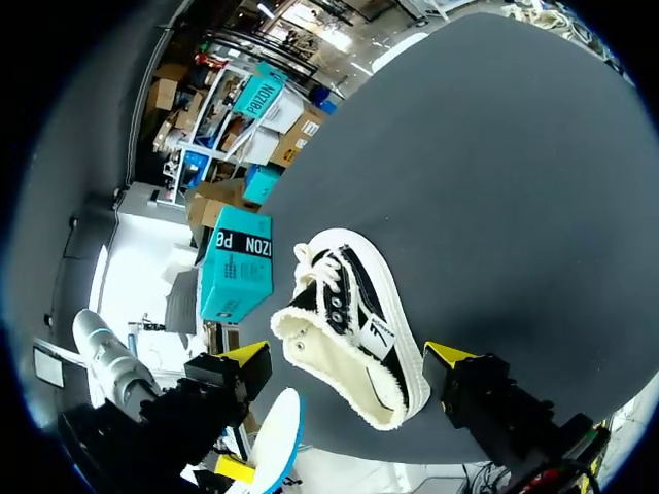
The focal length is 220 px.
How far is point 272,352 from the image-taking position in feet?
1.51

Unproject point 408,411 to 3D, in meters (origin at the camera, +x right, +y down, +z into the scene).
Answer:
(0.061, 0.141, 0.163)

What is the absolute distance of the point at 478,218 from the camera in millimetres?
184

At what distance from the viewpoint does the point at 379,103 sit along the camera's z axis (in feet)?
1.08

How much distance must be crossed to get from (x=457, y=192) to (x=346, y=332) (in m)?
0.18

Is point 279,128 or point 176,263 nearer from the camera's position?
point 279,128

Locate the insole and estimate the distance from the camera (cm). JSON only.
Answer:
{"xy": [276, 437], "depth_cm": 14.8}

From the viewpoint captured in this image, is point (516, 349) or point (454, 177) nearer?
point (516, 349)

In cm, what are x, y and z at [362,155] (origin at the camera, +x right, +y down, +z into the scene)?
(3.3, -18.0, 33.5)

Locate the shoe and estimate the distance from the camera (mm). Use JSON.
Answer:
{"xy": [350, 324], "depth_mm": 186}

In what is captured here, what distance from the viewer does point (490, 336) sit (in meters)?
0.16

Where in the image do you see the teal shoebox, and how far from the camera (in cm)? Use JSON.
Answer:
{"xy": [235, 272], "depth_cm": 44.7}

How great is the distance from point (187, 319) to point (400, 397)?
2.93 meters

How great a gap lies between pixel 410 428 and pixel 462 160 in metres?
0.32

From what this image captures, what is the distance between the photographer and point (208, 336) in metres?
1.19

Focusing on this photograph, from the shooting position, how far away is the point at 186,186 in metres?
2.53

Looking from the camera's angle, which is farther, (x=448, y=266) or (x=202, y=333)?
(x=202, y=333)

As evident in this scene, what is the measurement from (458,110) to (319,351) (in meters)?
0.34

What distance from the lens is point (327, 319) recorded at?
7.06 inches

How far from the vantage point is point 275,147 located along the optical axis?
56.26 inches
